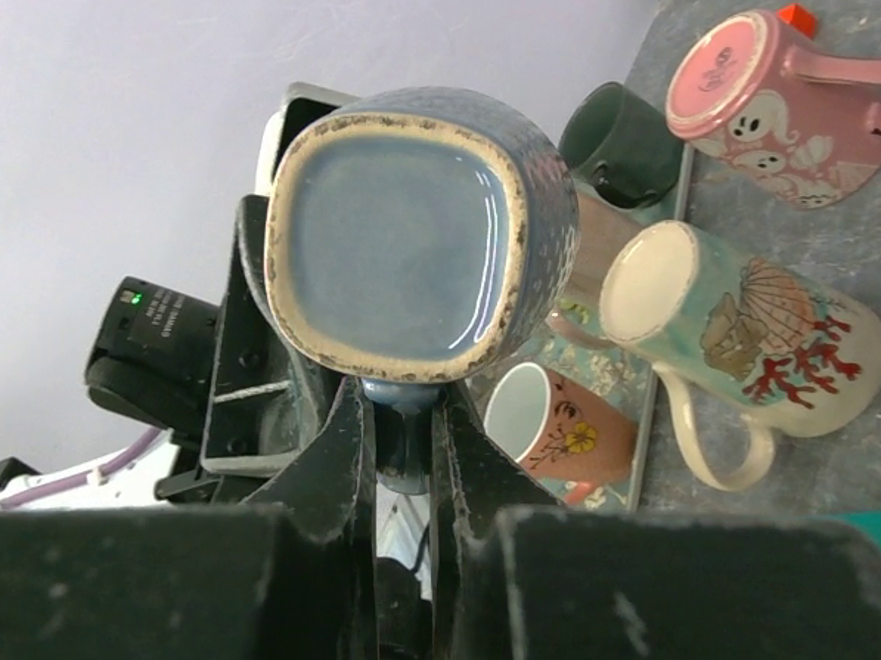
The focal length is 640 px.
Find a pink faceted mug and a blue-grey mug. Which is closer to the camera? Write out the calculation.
Pink faceted mug: at (776, 108), depth ≈ 37.5 cm
Blue-grey mug: at (425, 219), depth ≈ 9.9 cm
Compare the depths: 9.9 < 37.5
Answer: blue-grey mug
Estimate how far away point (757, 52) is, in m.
0.370
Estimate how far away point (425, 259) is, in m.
0.101
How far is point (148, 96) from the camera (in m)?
0.691
